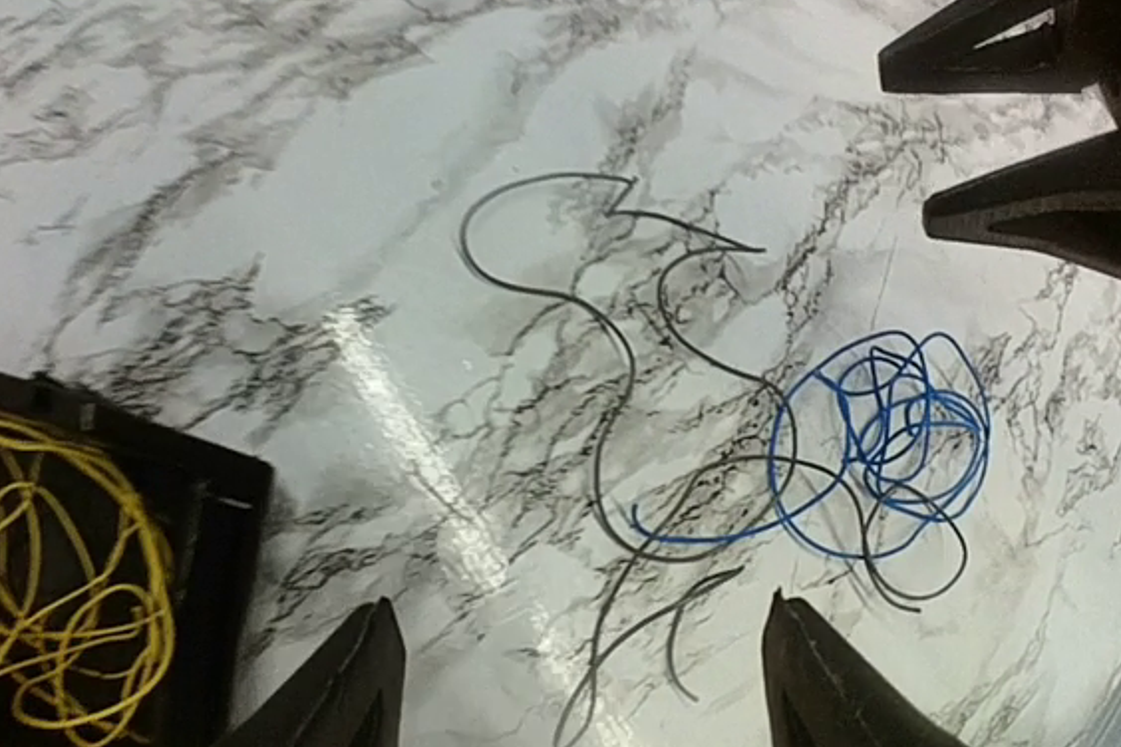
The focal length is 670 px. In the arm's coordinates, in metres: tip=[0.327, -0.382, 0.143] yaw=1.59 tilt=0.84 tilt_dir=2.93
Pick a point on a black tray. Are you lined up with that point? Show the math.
Black tray: at (203, 489)
Where the gripper would land if lowered vertically: (488, 586)
Offset right in the picture ≈ -0.088 m
Offset up in the picture ≈ 0.025 m
Picture right, in the arm's axes = (cos(yaw), sin(yaw)) = (cos(1.59), sin(1.59)) = (-0.019, 1.000)
Picture up, in the arm's axes = (-sin(yaw), cos(yaw)) = (-1.000, -0.019)
Move = offset right * picture right + offset up * picture up = -0.088 * (-0.019, 1.000) + 0.025 * (-1.000, -0.019) = (-0.023, -0.088) m
Goal = tip + move = (0.327, -0.382) + (-0.023, -0.088) = (0.304, -0.470) m
Distance to move = sqrt((-0.023)^2 + (-0.088)^2) = 0.091 m
Lined up (within 0.02 m)? 0.091 >= 0.02, so no
